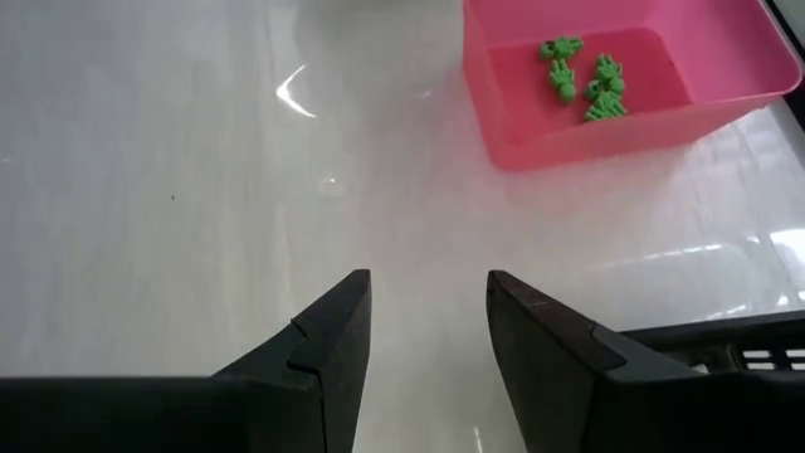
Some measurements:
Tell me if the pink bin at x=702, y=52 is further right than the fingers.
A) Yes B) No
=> A
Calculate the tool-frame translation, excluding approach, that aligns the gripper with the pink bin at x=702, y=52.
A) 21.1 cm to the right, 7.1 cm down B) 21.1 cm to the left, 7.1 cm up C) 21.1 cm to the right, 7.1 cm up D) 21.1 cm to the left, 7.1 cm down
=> C
